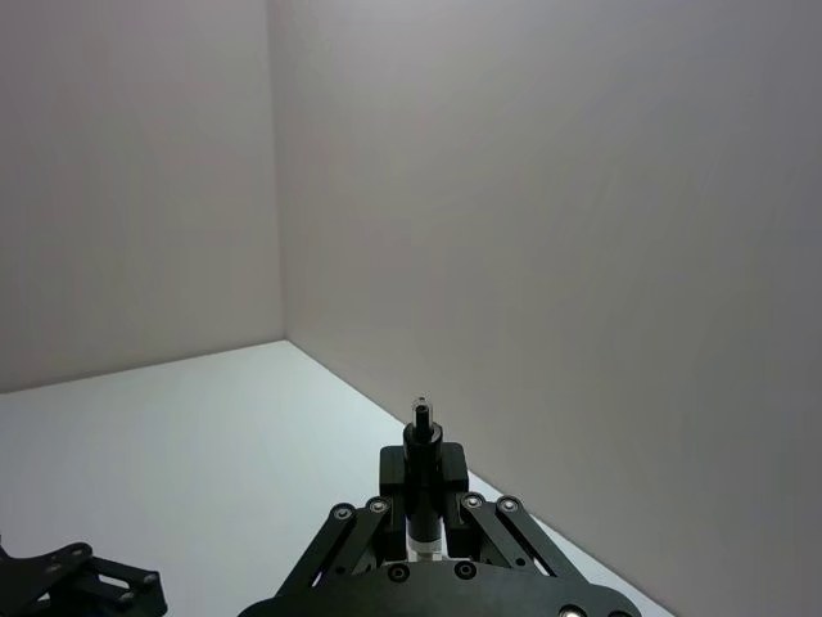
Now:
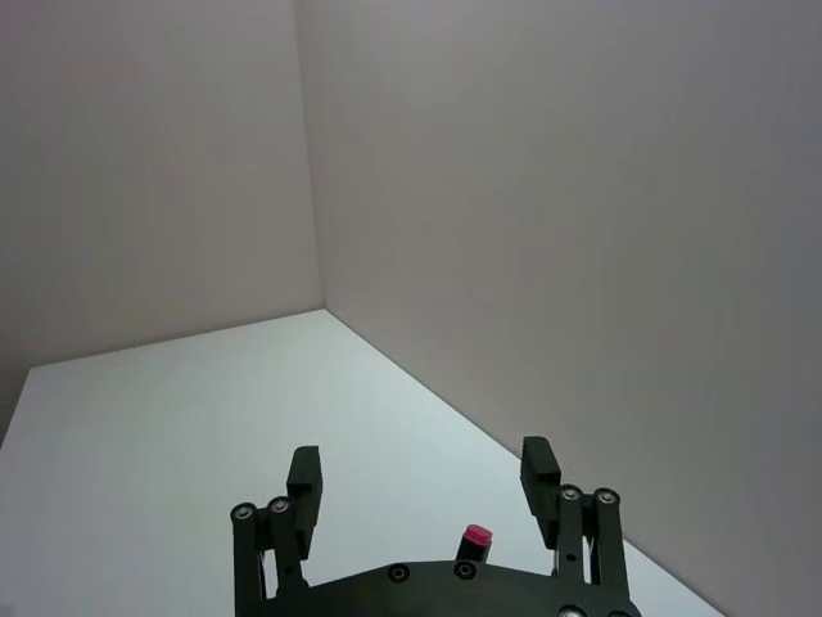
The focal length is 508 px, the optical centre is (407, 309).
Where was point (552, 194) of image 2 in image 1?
[496, 256]
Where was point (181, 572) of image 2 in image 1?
[181, 570]
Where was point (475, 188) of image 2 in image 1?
[433, 245]
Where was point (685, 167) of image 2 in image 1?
[590, 246]
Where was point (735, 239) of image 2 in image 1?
[623, 300]
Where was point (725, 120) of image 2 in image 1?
[615, 217]
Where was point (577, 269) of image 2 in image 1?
[514, 315]
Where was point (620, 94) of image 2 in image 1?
[546, 189]
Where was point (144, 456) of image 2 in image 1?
[129, 475]
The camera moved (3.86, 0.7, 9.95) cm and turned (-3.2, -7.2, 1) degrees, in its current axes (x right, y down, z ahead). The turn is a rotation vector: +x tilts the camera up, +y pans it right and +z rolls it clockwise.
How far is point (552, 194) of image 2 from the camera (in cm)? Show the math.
In image 1: (496, 256)
Lens distortion: small
With the camera's turn undone = (496, 256) rotated by (3.2, 7.2, -1) degrees = (563, 223)
Disparity in y = 223 - 194 = 29 px
Pixels from centre = 223 - 309 = -86 px
Depth = (focal length * move down - pixels from centre * move ahead) / disparity = (508 * 0.7 - (-86) * 9.95) / 29 = (355.6 - (-855.7)) / 29 = 1211.3 / 29 = 41.8 cm
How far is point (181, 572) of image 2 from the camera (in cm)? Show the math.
In image 1: (181, 570)
Lens distortion: small
With the camera's turn undone = (181, 570) rotated by (3.2, 7.2, -1) degrees = (262, 528)
Disparity in x = 262 - 181 = 81 px
Pixels from centre = 262 - 407 = -145 px
Depth = (focal length * move right - pixels from centre * move ahead) / disparity = (508 * 3.86 - (-145) * 9.95) / 81 = (1960.88 - (-1442.75)) / 81 = 3403.63 / 81 = 42.0 cm
